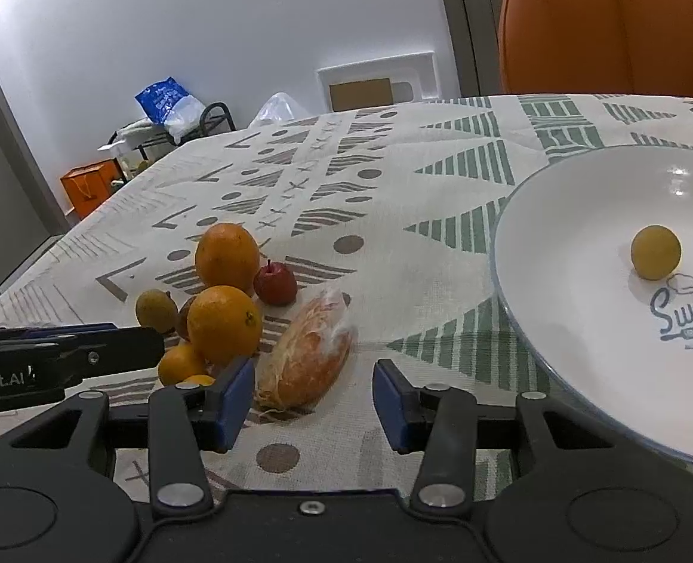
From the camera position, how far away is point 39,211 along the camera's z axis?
2351mm

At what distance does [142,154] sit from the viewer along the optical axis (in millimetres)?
1930

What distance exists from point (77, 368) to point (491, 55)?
5.483ft

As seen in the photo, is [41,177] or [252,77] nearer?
[252,77]

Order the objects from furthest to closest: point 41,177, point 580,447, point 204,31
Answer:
1. point 41,177
2. point 204,31
3. point 580,447

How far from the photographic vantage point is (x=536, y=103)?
1.305 ft

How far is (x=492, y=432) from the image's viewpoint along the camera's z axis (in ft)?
0.289

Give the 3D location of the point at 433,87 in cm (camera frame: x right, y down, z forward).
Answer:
(33.9, -72.5, 155.1)

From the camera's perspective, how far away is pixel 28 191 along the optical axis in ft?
7.409

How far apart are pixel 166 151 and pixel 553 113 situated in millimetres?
1952

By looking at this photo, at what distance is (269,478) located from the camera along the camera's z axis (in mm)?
168

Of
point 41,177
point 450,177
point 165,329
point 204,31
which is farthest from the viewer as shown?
point 41,177

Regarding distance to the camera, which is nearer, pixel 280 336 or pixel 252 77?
pixel 280 336

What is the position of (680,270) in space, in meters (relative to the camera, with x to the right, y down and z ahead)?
(0.177, -0.003, 0.186)

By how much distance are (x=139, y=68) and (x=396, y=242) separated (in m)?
2.115

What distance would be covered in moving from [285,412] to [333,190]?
0.190 metres

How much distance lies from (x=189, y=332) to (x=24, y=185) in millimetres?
2867

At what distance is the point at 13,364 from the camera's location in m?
0.108

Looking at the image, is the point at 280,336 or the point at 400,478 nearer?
the point at 400,478

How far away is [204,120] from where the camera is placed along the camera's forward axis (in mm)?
1719

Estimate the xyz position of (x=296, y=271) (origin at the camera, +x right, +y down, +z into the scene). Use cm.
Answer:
(-3.0, -0.6, 27.1)

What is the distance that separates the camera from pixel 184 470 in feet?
0.203

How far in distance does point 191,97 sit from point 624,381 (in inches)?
80.54
